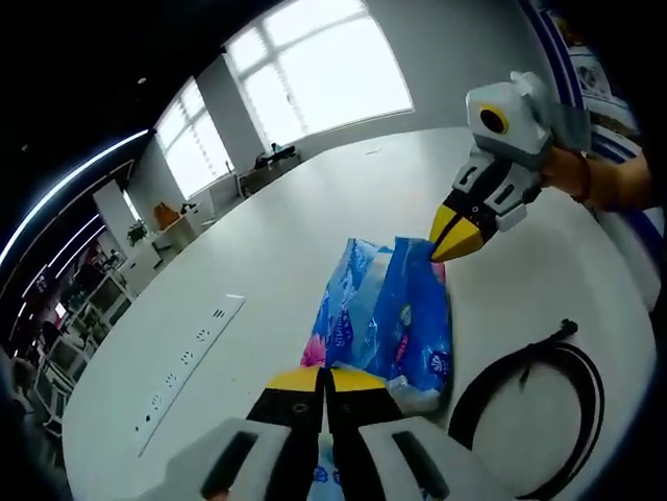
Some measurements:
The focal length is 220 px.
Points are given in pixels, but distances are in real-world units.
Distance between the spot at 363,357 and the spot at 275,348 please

Estimated: 13 centimetres.

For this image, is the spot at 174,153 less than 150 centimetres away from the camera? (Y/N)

N

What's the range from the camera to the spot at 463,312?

It's about 17 centimetres away.

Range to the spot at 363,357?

Its depth is about 11 centimetres.

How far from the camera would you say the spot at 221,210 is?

Its depth is about 212 centimetres.

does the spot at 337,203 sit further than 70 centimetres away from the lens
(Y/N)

N

